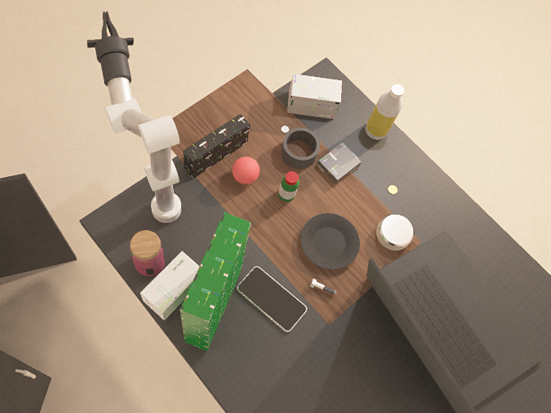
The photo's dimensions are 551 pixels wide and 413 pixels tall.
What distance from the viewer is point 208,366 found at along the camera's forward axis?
1.22m

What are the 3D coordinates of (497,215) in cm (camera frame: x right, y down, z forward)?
(96.3, 3.7, 252.2)

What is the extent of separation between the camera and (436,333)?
130.1 cm

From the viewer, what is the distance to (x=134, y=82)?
2.58 metres

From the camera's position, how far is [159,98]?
256.1 centimetres

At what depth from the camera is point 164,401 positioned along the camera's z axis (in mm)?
2046

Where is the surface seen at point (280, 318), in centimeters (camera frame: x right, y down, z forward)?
(1.0, 25.0, 127.7)

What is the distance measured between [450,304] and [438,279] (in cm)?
6.4

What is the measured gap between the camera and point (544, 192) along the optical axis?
2.60 metres

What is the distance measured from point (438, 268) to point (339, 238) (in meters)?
0.24

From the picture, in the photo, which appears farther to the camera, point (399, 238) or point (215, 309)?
point (399, 238)

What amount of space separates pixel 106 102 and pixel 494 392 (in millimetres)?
1963

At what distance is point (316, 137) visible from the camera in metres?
1.43

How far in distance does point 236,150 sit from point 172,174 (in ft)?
1.01

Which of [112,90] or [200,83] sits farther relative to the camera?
[200,83]

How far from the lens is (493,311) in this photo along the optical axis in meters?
1.34
